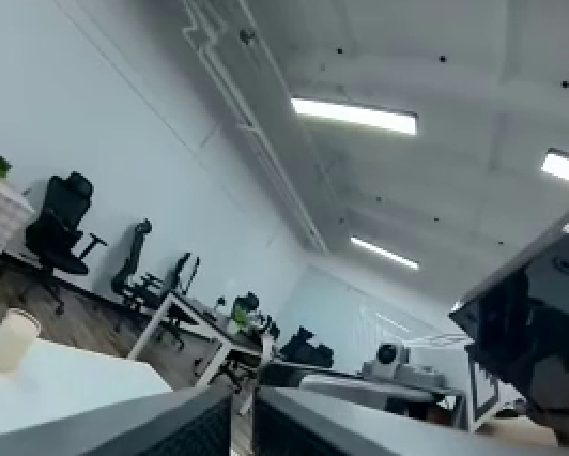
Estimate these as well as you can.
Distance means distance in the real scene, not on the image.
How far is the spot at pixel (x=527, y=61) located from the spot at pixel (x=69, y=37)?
3764 millimetres
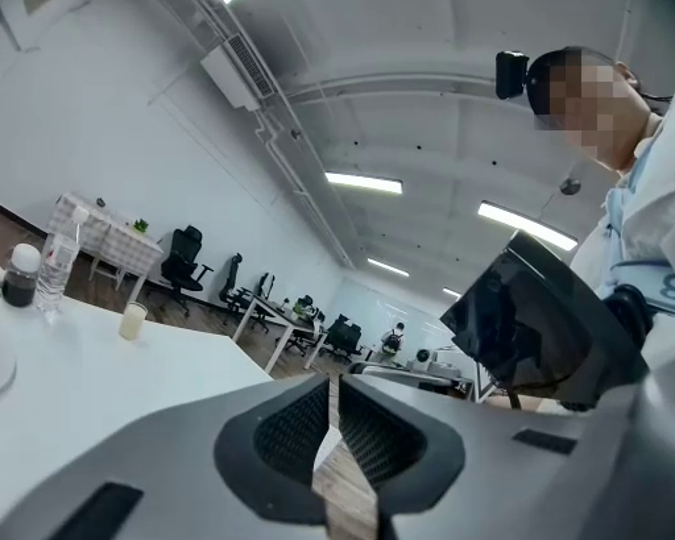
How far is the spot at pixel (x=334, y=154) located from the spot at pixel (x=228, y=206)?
2115 millimetres
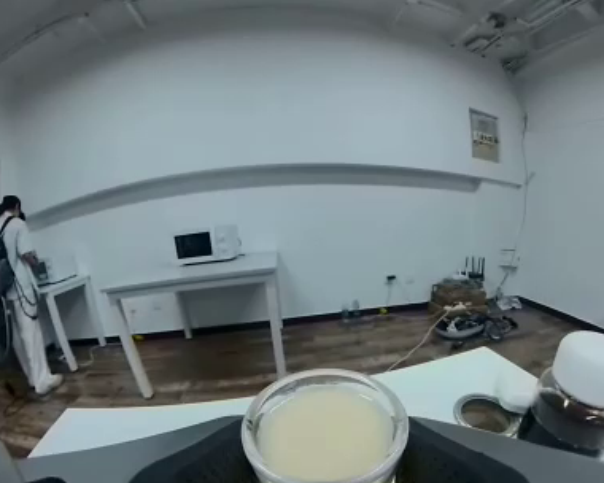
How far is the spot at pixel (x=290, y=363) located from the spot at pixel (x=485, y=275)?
2428 millimetres
